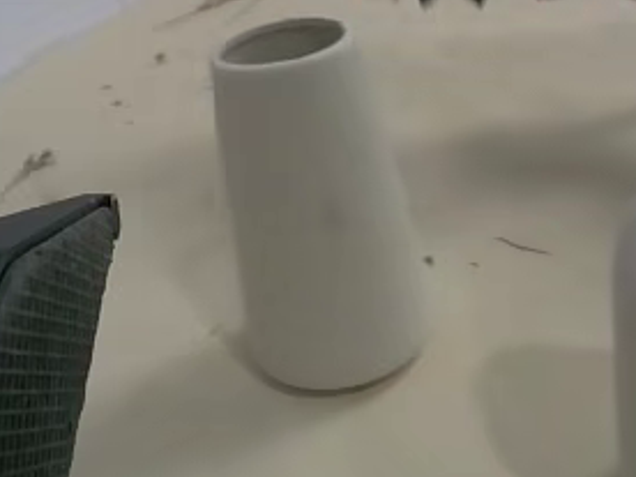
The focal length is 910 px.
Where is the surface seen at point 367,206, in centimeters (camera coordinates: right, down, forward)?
(1.8, -1.2, 33.2)

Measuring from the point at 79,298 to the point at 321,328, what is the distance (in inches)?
10.32

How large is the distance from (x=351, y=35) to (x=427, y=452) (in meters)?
0.154

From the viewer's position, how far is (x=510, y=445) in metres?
0.328

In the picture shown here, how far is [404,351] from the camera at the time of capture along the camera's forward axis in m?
0.358

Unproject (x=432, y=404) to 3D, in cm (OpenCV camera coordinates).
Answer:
(4.5, 6.4, 35.7)

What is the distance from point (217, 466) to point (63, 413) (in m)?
0.278

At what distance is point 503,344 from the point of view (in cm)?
37.8

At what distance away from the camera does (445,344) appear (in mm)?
385

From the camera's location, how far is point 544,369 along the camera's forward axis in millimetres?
360

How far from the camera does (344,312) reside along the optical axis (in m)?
0.348

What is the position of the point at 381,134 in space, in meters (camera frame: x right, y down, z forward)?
(0.024, -0.039, 0.335)

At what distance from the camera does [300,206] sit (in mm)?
330

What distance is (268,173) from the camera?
32.7 cm

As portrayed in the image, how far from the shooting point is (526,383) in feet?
1.162
